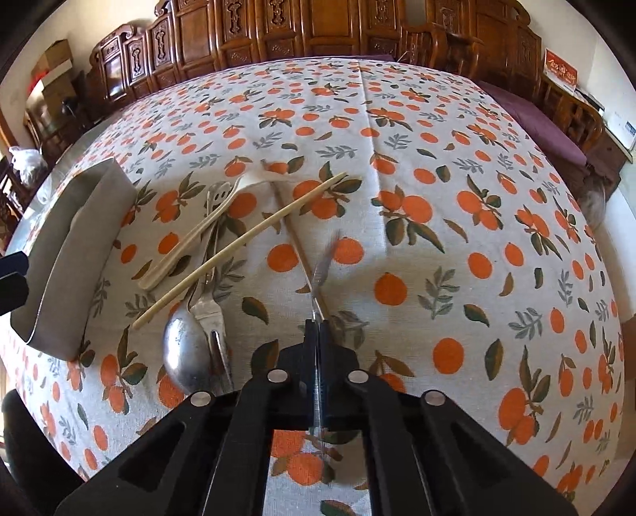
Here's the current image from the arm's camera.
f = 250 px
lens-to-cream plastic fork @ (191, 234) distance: 17.4 centimetres
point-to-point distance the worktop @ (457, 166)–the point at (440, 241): 10.5 centimetres
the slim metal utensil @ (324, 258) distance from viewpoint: 15.6 centimetres
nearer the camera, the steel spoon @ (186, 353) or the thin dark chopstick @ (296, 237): The steel spoon
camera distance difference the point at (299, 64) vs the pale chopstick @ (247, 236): 24.7 centimetres
